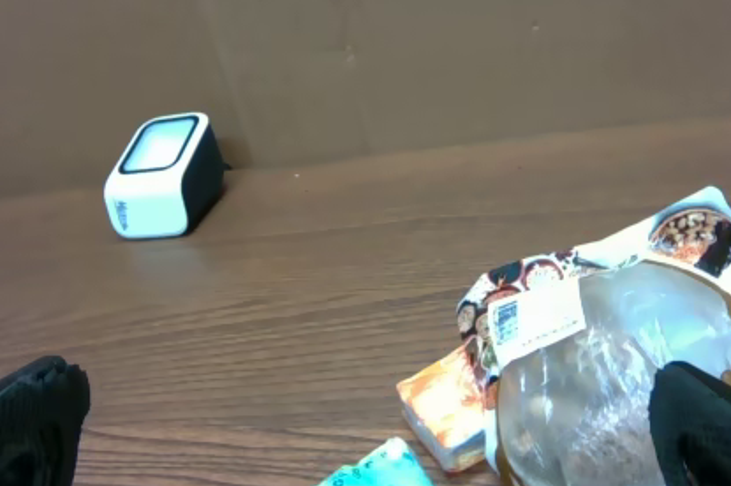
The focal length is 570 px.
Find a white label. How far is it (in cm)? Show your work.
Pixel: (534, 316)
Edges: (489, 337), (582, 308)
Span in pixels = √((582 − 489)² + (337 − 308)²) = 97 px
Real span ≈ 4.7 cm
Distance from the camera = focal length × real span ÷ span in pixels = 570 × 4.7 ÷ 97 = 27.6 cm
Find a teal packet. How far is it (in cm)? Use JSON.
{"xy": [402, 471], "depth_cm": 25.2}
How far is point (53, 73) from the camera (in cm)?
69.3
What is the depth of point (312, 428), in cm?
32.1
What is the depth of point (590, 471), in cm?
21.4
